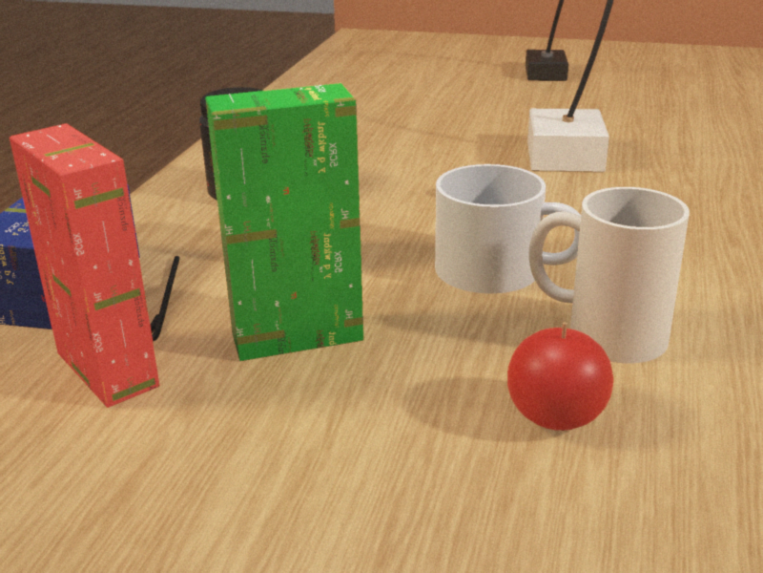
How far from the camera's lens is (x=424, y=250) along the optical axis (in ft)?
2.609

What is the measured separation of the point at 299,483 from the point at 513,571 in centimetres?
13.5

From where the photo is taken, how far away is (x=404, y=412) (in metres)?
0.593

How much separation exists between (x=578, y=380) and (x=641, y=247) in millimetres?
111

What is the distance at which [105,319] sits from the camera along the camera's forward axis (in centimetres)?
57.6

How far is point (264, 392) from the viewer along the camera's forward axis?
61.5cm

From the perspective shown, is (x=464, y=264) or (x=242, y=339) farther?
(x=464, y=264)

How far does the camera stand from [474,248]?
0.711 metres

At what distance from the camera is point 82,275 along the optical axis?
0.554 metres

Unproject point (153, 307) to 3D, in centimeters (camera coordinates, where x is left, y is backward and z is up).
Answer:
(17.9, -71.6, -1.7)

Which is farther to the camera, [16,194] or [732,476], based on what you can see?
[16,194]

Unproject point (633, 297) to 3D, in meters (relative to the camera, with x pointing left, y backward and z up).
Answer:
(-0.168, -0.612, -0.007)

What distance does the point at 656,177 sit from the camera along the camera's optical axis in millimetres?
931

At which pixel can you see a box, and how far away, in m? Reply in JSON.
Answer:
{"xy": [88, 260], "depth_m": 0.553}

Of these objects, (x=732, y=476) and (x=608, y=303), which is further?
(x=608, y=303)

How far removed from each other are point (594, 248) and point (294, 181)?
0.670ft

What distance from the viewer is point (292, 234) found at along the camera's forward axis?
2.010ft

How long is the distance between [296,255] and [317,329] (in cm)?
6.2
